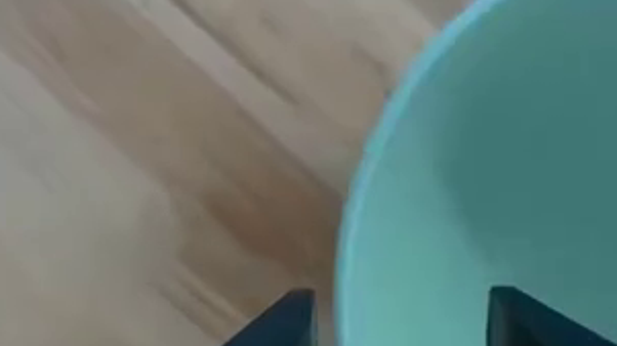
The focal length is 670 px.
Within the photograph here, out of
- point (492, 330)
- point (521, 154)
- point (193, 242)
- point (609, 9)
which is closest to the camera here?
point (492, 330)

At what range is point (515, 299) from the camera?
97mm

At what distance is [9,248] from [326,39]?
0.12 meters

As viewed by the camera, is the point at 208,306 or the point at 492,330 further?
the point at 208,306

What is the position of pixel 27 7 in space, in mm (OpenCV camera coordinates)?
(-84, -50, 207)

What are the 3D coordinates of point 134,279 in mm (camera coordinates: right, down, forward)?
(-54, 33, 209)

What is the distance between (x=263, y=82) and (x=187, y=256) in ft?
0.19

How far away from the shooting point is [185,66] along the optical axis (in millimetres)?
207

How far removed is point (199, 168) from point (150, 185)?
1.6 cm

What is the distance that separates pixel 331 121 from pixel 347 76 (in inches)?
0.58

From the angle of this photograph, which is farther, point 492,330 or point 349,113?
point 349,113

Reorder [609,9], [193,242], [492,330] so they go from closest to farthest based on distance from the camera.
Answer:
[492,330] → [609,9] → [193,242]

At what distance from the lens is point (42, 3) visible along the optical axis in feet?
0.68

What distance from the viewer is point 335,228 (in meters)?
0.21

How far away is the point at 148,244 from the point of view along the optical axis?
0.21 m

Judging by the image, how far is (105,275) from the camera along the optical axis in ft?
0.69

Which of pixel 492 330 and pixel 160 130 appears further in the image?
pixel 160 130

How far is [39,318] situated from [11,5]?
0.10 meters

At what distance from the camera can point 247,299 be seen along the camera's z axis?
0.687 ft

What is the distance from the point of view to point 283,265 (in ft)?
0.69

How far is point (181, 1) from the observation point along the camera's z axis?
0.679 feet

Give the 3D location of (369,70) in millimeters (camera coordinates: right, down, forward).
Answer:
(19, -32, 207)
